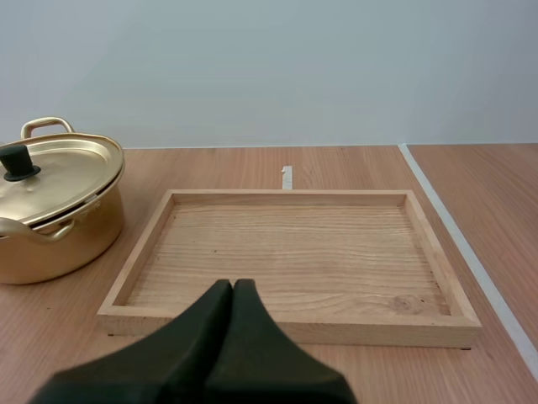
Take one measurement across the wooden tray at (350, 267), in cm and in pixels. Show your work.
Actual span ≈ 26.0 cm
Edges: (127, 260), (452, 269)
Span in the image = sqrt((452 - 127)^2 + (269 - 260)^2) = 325 px
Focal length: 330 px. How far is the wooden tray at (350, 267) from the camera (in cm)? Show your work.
Distance from the camera = focal length * actual span / span in the image = 330 * 26.0 / 325 = 26.4 cm
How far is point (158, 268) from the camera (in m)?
0.28
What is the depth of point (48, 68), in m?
0.43
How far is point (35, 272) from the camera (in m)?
0.27
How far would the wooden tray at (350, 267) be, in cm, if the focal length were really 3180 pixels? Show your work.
Distance from the camera = focal length * actual span / span in the image = 3180 * 26.0 / 325 = 254.4 cm
